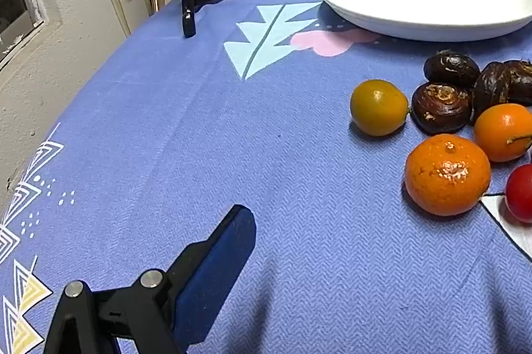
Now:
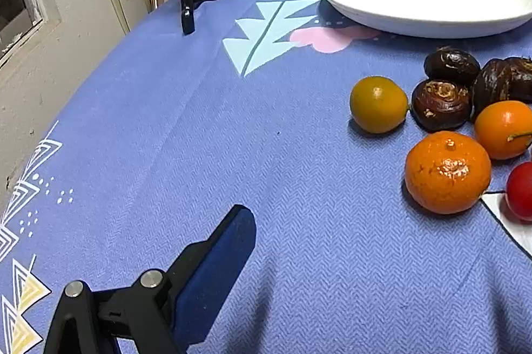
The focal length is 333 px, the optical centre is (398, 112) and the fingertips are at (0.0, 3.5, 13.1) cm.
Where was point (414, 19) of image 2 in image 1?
[414, 23]
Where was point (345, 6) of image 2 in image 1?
[346, 9]
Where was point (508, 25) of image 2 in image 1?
[508, 28]
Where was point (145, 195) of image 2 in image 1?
[147, 197]
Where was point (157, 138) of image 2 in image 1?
[159, 140]
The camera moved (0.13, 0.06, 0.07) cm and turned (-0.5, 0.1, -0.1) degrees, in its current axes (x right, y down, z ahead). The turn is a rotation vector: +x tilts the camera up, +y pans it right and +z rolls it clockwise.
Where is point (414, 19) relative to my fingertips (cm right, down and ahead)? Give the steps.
In image 1: (414, 23)
Lens distortion: small
Without the rotation = (414, 23) rotated by (0.5, -0.1, 0.1) degrees = (414, 20)
Shift in y = 20 − 19 = 1 px, too small to triangulate
Depth ≈ 26.1 cm
Right of the camera ≈ 1.3 cm
Down from the camera ≈ -7.5 cm
Offset = (right, down, depth) − fingertips = (1.3, -7.5, 26.1) − (0.0, 3.5, 13.1) = (1.3, -11.0, 13.0) cm
Would the fingertips close on that exact spot? no
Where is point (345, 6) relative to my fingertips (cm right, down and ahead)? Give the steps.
In image 1: (346, 9)
Lens distortion: small
Without the rotation = (346, 9) rotated by (0.5, -0.1, 0.1) degrees = (345, 6)
Shift in x = 345 − 345 = 0 px, too small to triangulate
Depth ≈ 28.6 cm
Right of the camera ≈ -4.7 cm
Down from the camera ≈ -9.5 cm
Offset = (right, down, depth) − fingertips = (-4.7, -9.5, 28.6) − (0.0, 3.5, 13.1) = (-4.7, -13.0, 15.5) cm
Would the fingertips close on that exact spot? no
